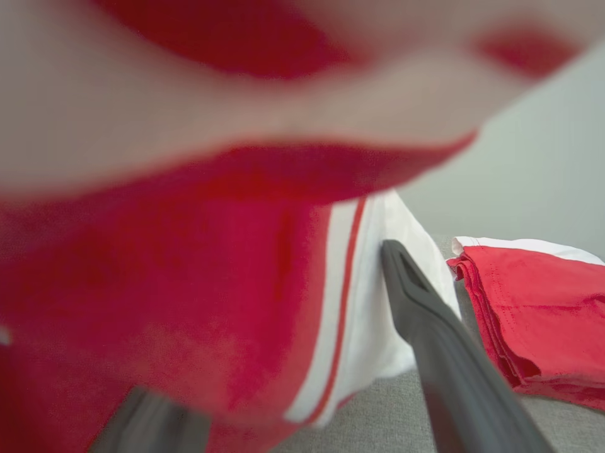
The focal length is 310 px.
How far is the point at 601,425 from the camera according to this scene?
0.598 ft

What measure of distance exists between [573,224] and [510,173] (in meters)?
0.204

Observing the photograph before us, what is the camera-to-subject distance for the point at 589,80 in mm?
518

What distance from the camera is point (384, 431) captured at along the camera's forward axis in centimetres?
18.7

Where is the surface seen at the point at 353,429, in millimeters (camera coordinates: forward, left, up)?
(189, -32, -125)

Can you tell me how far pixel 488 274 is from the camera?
0.789 ft

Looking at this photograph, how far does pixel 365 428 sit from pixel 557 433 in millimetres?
119

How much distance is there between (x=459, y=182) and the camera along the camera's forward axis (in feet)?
2.153

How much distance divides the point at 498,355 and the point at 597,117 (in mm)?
609

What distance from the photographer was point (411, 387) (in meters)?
0.210

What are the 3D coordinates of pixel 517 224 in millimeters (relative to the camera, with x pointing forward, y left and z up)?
(684, -485, 5)

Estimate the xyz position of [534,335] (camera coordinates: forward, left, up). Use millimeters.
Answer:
(202, -156, -74)

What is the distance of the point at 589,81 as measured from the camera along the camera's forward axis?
1.700 feet

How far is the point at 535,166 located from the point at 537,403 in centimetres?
57.7

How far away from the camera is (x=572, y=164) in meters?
0.598

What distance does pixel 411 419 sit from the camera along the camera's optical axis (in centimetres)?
19.2

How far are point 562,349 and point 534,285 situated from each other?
0.054 m
